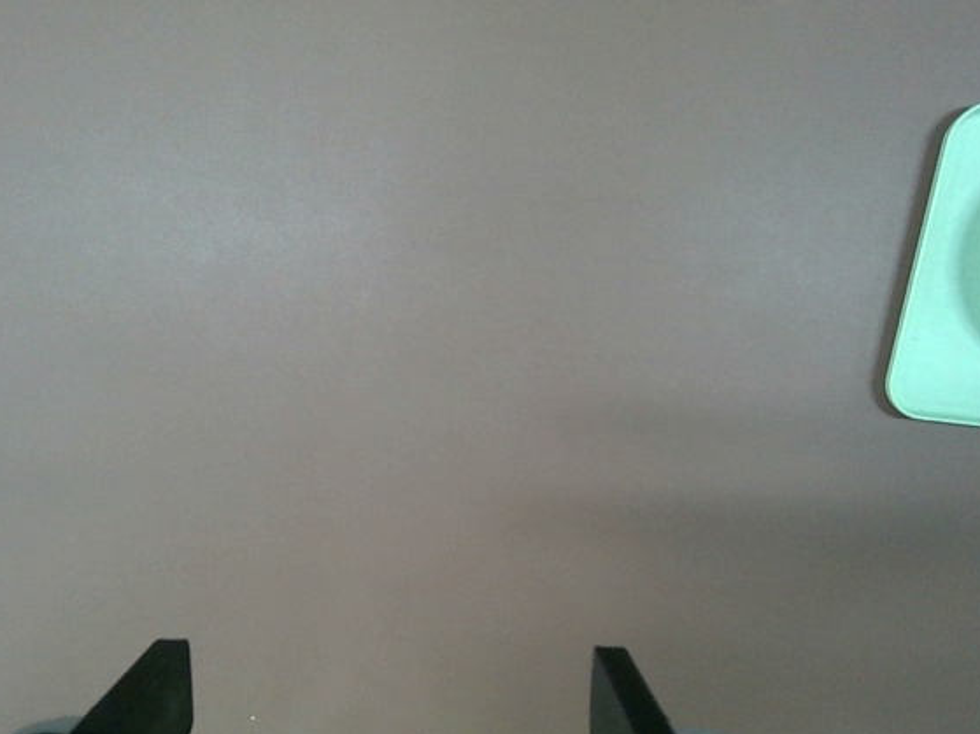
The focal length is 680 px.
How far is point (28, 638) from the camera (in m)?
0.67
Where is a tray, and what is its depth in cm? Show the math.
Pixel: (938, 314)
Opposite edges: (937, 156), (937, 421)
Size in pixels = 421 − 156 = 265 px
Physical size ≈ 22.7 cm
Depth = focal length × physical size / size in pixels = 680 × 22.7 / 265 = 58.2 cm
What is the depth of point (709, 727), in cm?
66.4
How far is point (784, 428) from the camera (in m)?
0.61
